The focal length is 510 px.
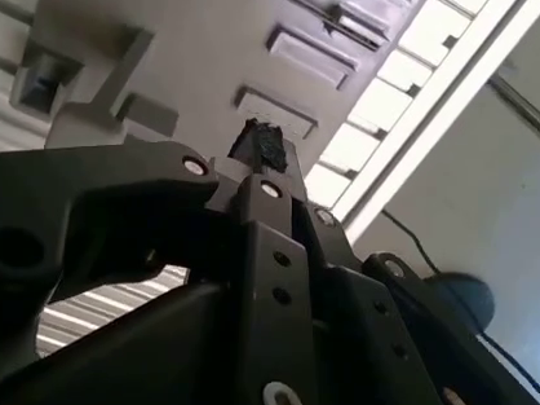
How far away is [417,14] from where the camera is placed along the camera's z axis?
0.33 m

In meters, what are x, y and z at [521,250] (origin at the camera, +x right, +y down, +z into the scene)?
(0.733, 0.138, 1.524)

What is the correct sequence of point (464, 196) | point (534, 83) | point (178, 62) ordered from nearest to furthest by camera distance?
1. point (178, 62)
2. point (534, 83)
3. point (464, 196)

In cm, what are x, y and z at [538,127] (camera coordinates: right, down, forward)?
(29.1, -8.2, 55.9)

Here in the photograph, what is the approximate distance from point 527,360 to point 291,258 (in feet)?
6.60

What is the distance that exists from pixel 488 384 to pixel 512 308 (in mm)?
1763

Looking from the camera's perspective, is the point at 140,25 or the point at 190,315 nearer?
the point at 190,315

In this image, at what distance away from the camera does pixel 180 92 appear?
348mm

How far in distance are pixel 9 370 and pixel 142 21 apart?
0.29m

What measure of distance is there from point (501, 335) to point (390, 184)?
1566 mm

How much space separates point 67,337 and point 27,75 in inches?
11.12

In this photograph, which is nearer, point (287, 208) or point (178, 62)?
point (287, 208)

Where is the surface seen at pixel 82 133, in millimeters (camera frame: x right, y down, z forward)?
(-80, -29, 213)

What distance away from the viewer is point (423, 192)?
1.39 metres

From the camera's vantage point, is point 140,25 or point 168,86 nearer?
point 140,25

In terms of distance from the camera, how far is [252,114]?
0.35 m

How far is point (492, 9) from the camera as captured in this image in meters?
0.33

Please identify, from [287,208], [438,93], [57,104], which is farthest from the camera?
[438,93]

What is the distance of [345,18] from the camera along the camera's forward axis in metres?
0.32

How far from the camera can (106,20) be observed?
31.9cm

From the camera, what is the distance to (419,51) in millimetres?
344

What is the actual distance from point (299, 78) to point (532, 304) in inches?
63.10

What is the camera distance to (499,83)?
0.65 metres
